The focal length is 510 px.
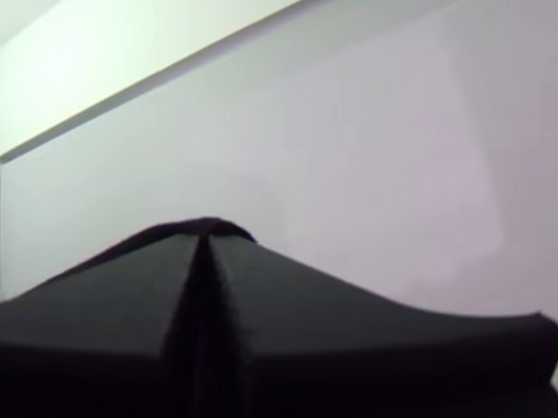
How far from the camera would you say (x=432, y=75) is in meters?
0.757

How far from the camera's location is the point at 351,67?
0.827m

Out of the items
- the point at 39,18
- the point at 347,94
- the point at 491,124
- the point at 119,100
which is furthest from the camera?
the point at 39,18

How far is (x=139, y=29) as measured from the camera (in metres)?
1.073

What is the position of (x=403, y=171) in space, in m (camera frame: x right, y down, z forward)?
(0.193, -0.052, 0.774)

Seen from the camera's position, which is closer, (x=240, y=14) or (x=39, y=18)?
(x=240, y=14)

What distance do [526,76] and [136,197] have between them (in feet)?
2.548

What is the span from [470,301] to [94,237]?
79.4cm

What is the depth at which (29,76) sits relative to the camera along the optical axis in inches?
50.83

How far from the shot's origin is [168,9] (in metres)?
1.030

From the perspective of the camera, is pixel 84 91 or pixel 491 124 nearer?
pixel 491 124

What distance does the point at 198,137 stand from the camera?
97.5cm

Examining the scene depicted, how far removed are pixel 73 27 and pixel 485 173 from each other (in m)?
1.062

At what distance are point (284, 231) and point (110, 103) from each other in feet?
1.779

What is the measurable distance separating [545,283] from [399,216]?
25.0 centimetres

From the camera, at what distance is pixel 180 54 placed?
39.39 inches

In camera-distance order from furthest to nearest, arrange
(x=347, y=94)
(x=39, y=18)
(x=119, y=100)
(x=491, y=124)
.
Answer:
1. (x=39, y=18)
2. (x=119, y=100)
3. (x=347, y=94)
4. (x=491, y=124)

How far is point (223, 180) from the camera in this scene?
3.072 feet

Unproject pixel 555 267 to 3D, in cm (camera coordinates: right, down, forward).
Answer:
(39.1, 9.8, 64.9)

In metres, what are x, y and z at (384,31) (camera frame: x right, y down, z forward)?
(0.181, -0.286, 0.801)

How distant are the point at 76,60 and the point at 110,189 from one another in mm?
373

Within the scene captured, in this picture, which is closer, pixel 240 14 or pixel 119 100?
pixel 240 14

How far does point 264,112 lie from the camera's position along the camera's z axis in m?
0.905
